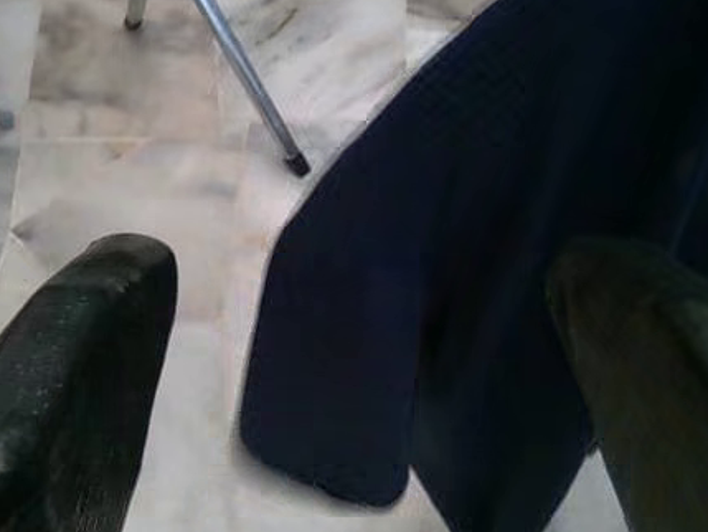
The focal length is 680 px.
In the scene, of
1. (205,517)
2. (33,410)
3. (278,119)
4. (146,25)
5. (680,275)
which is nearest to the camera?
(33,410)

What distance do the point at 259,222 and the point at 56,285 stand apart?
2.784 feet

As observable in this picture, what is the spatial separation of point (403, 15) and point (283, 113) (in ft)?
0.96

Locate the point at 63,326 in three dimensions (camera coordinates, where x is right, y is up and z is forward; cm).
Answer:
(-2.9, -0.6, 6.6)

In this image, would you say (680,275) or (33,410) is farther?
(680,275)

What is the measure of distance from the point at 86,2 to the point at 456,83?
1.20 metres

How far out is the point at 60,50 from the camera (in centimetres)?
108.6

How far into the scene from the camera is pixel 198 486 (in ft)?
2.45

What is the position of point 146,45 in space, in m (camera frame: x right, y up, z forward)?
(-0.353, 0.375, 1.093)

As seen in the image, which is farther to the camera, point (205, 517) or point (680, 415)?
point (205, 517)

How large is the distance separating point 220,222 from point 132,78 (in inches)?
13.02

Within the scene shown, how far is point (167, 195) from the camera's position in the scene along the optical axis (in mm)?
937

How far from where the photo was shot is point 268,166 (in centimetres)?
96.3

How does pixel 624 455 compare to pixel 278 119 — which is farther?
pixel 278 119

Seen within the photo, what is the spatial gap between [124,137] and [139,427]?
3.230 ft

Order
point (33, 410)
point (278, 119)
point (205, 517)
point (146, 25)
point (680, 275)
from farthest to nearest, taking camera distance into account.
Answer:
point (146, 25) → point (278, 119) → point (205, 517) → point (680, 275) → point (33, 410)

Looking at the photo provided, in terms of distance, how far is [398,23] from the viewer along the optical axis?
1.11m

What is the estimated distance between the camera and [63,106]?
1.02 metres

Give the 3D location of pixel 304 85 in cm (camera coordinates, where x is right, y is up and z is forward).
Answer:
(-7.9, 28.9, 104.4)

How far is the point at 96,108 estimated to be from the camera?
1.02m

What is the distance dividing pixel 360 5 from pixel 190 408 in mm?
741

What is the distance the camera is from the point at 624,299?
8.2 centimetres

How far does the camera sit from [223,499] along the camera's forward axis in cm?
74.1
